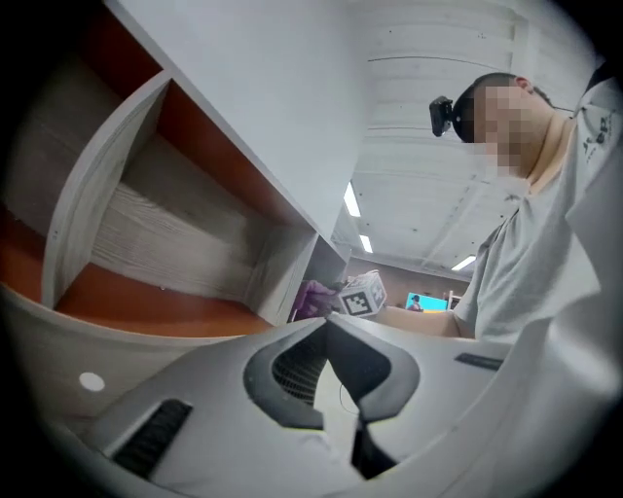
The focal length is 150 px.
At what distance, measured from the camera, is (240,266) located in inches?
11.73

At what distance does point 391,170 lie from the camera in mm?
1761

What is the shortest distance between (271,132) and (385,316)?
1.639ft

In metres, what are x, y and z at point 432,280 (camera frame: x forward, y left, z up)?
(4.330, -4.162, -1.189)

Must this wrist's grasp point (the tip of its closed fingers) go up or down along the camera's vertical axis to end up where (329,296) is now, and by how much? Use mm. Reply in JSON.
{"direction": "down", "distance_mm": 68}

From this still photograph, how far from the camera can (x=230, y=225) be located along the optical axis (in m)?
0.262

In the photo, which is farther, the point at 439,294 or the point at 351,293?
the point at 439,294

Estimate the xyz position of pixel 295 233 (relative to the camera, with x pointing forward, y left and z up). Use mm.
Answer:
(310, 42, 28)

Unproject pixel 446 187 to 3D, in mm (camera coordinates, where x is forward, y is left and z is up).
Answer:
(1544, -1811, 831)

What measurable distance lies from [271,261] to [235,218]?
0.117 metres

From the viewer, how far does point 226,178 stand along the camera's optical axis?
19.8 centimetres

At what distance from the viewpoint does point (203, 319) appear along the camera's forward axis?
0.162 meters

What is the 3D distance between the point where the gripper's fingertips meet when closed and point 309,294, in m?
0.275

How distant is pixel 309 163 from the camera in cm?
43.0

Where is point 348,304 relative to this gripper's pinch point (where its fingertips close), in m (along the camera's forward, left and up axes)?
(0.175, -0.059, -0.065)

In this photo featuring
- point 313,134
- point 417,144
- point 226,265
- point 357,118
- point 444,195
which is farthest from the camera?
point 444,195

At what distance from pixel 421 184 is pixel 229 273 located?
242.9cm

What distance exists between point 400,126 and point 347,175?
4.049ft

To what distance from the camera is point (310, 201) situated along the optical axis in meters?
0.481

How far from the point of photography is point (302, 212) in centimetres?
24.1

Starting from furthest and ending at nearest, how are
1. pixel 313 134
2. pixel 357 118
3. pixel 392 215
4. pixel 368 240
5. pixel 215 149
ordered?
pixel 368 240, pixel 392 215, pixel 357 118, pixel 313 134, pixel 215 149

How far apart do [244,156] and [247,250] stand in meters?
0.215

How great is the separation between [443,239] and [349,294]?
11.083ft

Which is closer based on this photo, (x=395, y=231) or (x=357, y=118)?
(x=357, y=118)

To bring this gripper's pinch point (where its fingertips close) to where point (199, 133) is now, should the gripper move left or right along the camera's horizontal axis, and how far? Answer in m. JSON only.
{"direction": "left", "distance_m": 0.134}

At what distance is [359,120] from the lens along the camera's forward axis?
70.9 centimetres

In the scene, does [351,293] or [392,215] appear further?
[392,215]
